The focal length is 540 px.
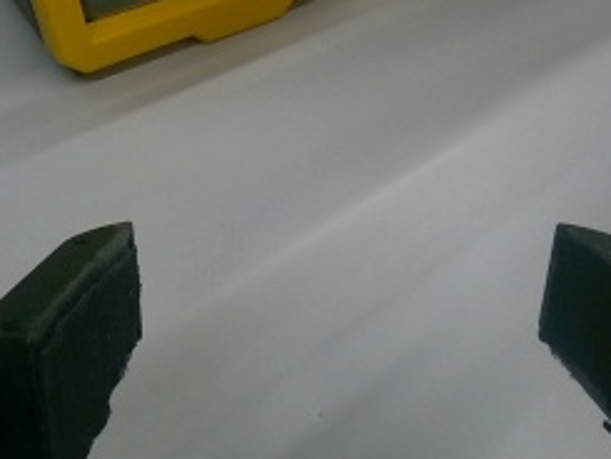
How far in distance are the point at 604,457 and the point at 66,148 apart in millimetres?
250

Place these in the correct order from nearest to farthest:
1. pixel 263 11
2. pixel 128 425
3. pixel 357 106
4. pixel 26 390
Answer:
pixel 26 390, pixel 128 425, pixel 357 106, pixel 263 11

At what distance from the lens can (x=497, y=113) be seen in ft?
0.93

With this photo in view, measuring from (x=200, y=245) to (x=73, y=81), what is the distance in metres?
0.12

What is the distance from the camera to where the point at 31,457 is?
0.07m

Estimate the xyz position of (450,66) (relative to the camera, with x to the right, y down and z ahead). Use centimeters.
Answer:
(8.1, -9.2, 30.4)

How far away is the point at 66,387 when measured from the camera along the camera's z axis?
0.07 metres

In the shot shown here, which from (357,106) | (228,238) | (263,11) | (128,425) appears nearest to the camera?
(128,425)

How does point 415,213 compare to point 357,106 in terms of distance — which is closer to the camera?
point 415,213

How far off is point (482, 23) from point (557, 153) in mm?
108

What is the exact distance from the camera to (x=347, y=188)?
247 mm

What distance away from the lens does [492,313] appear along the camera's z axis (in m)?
0.22

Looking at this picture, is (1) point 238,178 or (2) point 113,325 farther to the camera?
(1) point 238,178

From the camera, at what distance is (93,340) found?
7.7cm

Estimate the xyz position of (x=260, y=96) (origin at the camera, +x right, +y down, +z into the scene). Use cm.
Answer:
(-2.3, -6.9, 27.8)

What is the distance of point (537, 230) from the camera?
0.24 metres

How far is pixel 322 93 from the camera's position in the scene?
0.28m

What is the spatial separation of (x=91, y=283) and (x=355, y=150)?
198 mm

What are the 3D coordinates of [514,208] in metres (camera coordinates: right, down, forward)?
(0.095, -0.010, 0.248)

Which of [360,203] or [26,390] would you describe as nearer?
[26,390]

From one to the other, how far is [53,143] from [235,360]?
0.14 m

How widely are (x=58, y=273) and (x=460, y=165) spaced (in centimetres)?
21.7

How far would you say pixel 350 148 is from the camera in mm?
261
